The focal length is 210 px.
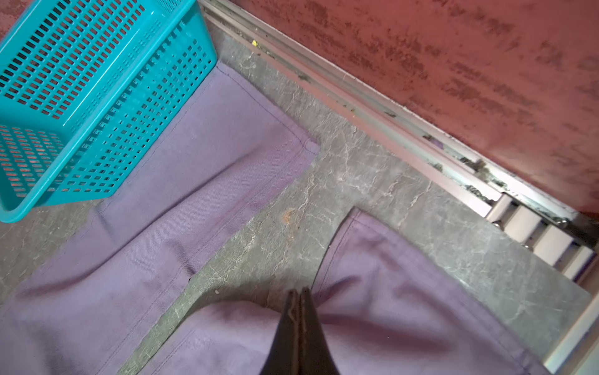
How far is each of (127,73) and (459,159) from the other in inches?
16.59

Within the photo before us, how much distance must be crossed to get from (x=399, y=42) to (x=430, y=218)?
183 millimetres

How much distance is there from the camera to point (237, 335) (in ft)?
0.768

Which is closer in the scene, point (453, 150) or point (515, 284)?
point (515, 284)

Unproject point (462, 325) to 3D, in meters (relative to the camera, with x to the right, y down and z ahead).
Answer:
(0.166, 0.132, 0.209)

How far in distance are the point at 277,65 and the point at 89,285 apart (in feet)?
1.402

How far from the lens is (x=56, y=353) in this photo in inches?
12.27

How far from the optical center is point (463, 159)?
0.919ft

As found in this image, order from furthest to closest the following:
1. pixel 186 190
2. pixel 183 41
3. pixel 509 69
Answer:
pixel 186 190
pixel 183 41
pixel 509 69

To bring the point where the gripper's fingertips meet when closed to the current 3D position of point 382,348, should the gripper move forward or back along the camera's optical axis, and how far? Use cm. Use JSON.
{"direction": "forward", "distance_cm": 10.3}

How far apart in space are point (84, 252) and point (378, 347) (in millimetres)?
443

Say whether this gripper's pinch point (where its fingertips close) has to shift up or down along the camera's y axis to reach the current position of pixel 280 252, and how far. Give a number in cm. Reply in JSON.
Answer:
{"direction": "down", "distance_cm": 2.9}

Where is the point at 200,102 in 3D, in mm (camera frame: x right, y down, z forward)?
(-153, -122, 338)

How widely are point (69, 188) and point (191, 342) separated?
0.242 m

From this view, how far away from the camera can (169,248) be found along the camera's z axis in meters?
0.300

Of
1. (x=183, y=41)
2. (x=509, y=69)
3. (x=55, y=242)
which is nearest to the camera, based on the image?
(x=509, y=69)

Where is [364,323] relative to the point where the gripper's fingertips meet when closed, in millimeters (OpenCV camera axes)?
(72, 88, 128)

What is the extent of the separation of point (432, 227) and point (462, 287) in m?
0.060

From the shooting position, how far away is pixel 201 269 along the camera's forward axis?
28.4cm

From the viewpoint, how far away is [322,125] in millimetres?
283

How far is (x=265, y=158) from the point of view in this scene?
0.292 m

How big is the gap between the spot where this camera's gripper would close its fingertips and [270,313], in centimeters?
17.0

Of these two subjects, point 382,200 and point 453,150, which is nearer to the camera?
point 382,200

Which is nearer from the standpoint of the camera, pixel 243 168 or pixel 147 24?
pixel 243 168

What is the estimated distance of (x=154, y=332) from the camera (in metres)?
0.281

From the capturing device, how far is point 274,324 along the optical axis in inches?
8.95

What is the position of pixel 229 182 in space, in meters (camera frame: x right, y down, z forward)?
(-0.094, -0.002, 0.298)
